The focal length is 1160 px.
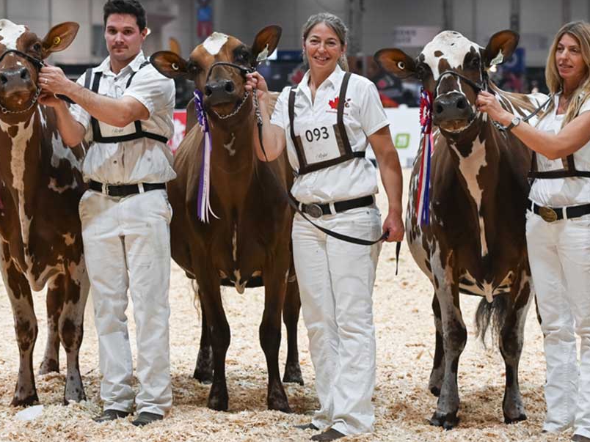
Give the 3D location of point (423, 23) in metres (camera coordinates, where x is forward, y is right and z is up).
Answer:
(41.90, 4.65, 7.20)

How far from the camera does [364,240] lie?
514cm

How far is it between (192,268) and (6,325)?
8.71 ft

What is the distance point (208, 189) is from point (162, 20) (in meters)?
34.1

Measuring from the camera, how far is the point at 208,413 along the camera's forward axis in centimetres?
579

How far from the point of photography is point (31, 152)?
5.76m

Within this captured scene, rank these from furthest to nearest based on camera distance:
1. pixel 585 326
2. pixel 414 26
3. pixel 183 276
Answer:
1. pixel 414 26
2. pixel 183 276
3. pixel 585 326

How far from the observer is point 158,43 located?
40.1m

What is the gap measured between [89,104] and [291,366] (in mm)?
2329

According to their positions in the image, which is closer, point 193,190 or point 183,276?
point 193,190

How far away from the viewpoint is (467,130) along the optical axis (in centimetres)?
546

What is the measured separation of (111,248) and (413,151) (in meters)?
15.7

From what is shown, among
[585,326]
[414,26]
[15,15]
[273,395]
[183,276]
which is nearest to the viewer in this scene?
[585,326]

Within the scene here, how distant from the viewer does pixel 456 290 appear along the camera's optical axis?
5.87m

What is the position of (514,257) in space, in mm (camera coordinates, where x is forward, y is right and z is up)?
(5722, 1085, -181)

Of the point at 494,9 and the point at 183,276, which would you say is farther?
the point at 494,9

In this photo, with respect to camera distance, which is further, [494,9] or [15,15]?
[494,9]

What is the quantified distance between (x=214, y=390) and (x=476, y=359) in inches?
82.8

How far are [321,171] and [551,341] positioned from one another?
1.29 metres

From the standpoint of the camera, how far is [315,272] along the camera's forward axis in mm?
5214

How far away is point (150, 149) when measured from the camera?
5531 mm

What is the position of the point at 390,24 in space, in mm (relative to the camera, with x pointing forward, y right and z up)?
(42424, 3496, 7235)

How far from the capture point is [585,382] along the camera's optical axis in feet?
16.5
